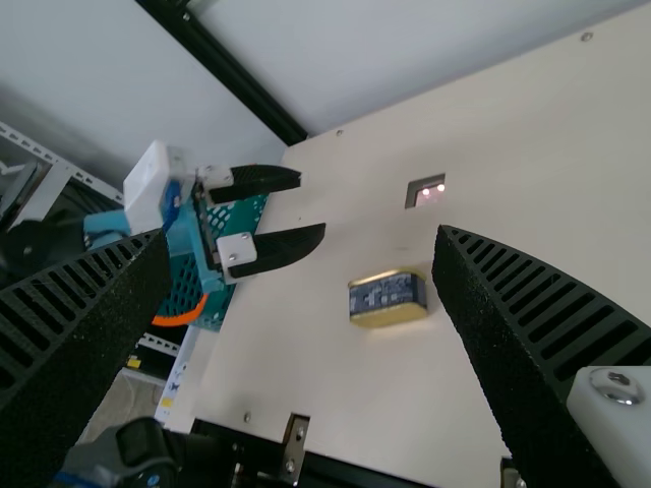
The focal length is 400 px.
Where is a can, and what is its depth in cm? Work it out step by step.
Location: (388, 297)
Endpoints: (349, 304), (426, 293)
Apparent size = sqrt((426 - 349)^2 + (304 - 293)^2) = 78 px
Real size ≈ 9.7 cm
Depth = focal length * real size / apparent size = 400 * 9.7 / 78 = 49.7 cm
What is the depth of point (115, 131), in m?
1.14
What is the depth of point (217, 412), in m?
0.65
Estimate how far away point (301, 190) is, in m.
0.81
